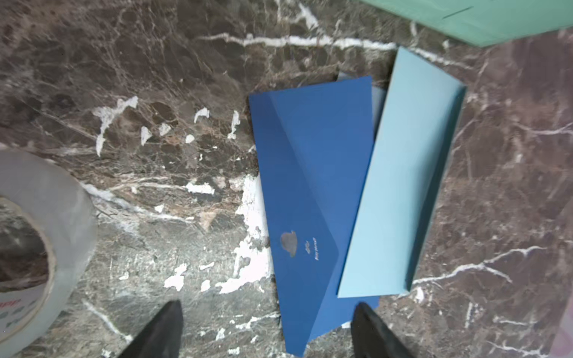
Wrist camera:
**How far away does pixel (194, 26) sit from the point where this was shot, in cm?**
16.1cm

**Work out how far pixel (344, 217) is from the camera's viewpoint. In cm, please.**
23.7cm

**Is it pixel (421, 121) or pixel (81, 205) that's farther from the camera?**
pixel (421, 121)

